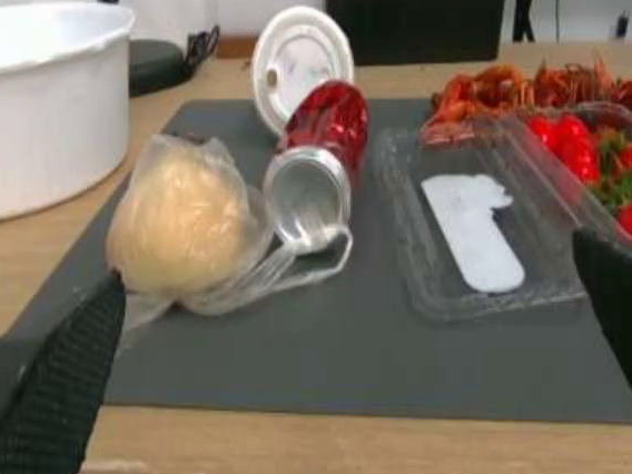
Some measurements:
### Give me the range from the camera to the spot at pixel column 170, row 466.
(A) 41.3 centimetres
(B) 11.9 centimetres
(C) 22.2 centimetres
(C)

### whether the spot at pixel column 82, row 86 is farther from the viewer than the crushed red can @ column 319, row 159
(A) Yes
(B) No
(A)

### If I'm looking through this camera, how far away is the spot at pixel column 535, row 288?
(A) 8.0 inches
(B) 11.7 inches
(B)

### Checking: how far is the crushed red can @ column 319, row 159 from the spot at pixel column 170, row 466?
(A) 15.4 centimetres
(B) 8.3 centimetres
(A)

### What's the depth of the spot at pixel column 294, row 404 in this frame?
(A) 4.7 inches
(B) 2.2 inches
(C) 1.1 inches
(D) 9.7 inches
(D)

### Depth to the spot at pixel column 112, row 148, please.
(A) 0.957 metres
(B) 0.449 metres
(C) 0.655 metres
(B)

